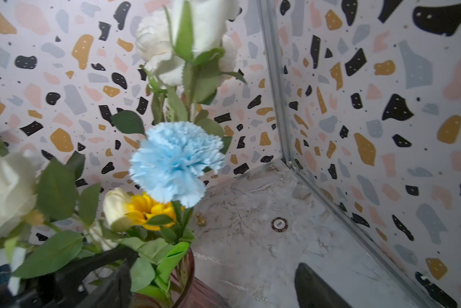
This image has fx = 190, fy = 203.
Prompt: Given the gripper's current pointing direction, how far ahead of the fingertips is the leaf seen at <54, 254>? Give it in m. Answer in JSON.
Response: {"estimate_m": 0.057}

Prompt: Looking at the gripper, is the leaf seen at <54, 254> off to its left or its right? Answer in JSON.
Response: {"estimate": "left"}

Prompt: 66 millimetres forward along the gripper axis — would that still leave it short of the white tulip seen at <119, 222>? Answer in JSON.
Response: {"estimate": true}

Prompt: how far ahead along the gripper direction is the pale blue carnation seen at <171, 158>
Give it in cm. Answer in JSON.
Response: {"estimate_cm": 6.4}

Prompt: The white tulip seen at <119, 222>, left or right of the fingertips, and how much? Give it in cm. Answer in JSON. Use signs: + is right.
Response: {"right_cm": -9.9}

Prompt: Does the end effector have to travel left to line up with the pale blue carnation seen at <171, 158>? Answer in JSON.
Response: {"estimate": true}

